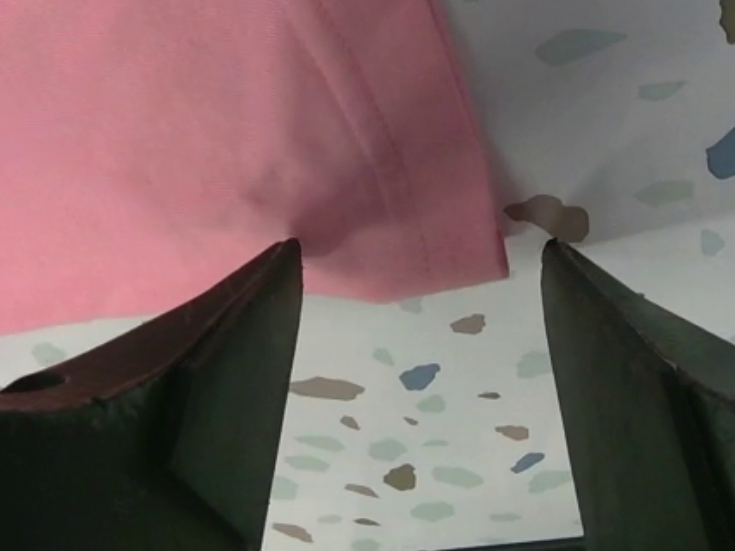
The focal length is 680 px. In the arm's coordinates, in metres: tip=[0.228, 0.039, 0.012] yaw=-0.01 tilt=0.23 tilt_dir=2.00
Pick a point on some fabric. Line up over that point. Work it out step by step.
Fabric: pixel (159, 47)
Where the gripper would land: (423, 237)
Offset right in the picture ≈ -0.050 m
Offset up in the picture ≈ 0.046 m
Picture right, in the arm's axes = (cos(yaw), sin(yaw)) = (cos(-0.01), sin(-0.01)) = (1.000, -0.010)
Picture up, in the arm's axes = (-sin(yaw), cos(yaw)) = (0.010, 1.000)
Move = offset right × picture right + offset up × picture up = -0.050 × (1.000, -0.010) + 0.046 × (0.010, 1.000) = (-0.050, 0.046) m
New position = tip + move = (0.228, 0.039) + (-0.050, 0.046) = (0.178, 0.085) m
Length of the move = √((-0.050)² + 0.046²) = 0.068 m
Lined up to begin with (within 0.02 m)? 0.068 ≥ 0.02, so no
